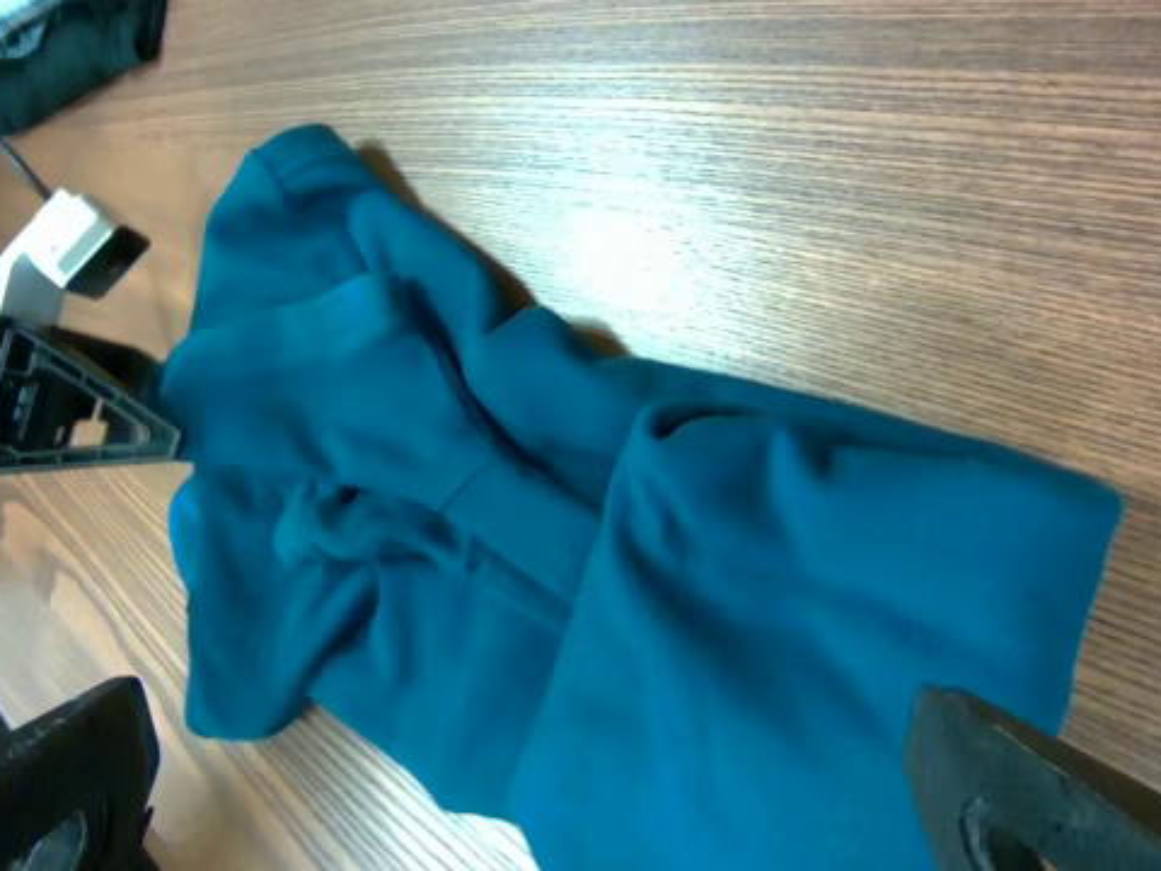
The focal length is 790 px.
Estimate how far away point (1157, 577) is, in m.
0.187
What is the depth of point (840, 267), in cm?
23.4
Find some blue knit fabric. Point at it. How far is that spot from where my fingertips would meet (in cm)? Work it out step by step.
Where the fingertips would meet: pixel (544, 721), depth ≈ 9.5 cm
Blue knit fabric: pixel (620, 572), depth ≈ 22.7 cm
Forward = object depth - fingertip depth = 22.7 - 9.5 = 13.2 cm
Right of the fingertips ≈ 2.2 cm
Down from the fingertips ≈ 0.5 cm
Distance = √(forward² + right² + down²) = √(13.2² + 2.2² + 0.5²) = 13.4 cm
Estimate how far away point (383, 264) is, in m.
0.330
